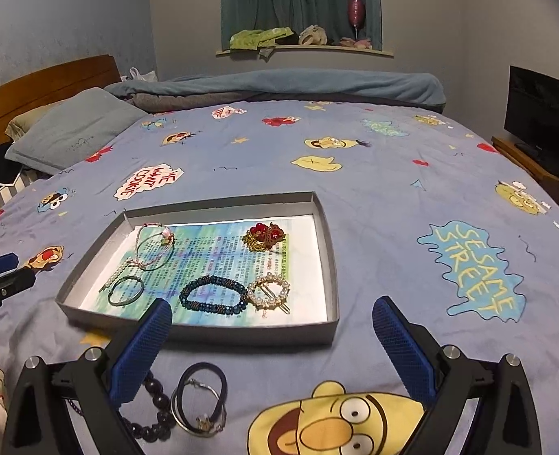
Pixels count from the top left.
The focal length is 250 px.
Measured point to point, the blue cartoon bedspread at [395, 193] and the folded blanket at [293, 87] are 0.934 metres apart.
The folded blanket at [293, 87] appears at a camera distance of 1.065 metres.
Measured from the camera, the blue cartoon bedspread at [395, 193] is 0.369 metres away.
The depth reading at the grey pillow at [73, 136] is 0.698 metres.
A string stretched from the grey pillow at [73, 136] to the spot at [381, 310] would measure 1.122 metres.
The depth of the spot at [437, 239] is 0.275 metres.
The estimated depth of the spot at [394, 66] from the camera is 1.784 metres.
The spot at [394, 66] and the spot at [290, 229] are 2.341 metres apart.
